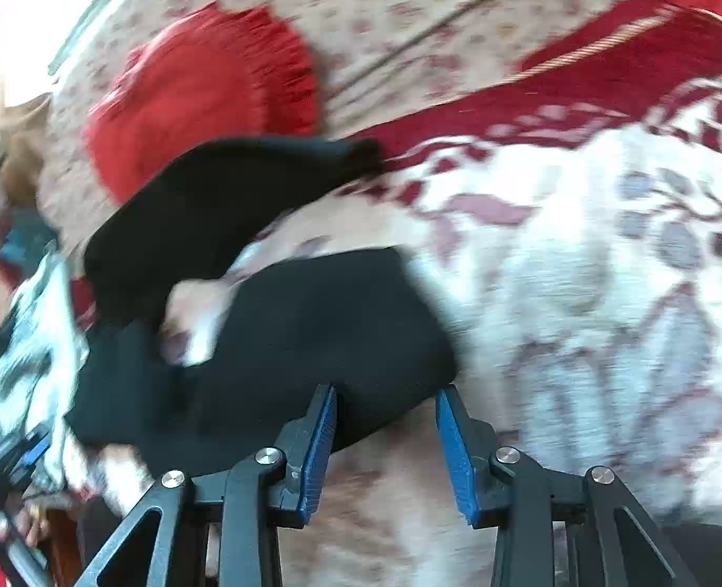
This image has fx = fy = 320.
In this image, the depth of point (156, 137) is roughly 35.3cm.
The distance separating point (235, 64) and point (449, 557) is roughly 50.1cm.
In this image, the depth of point (193, 321) is roughly 26.3cm.
The range from the camera to point (449, 557) is 11.4cm.
The distance from the camera to point (268, 253) is 25.8cm.
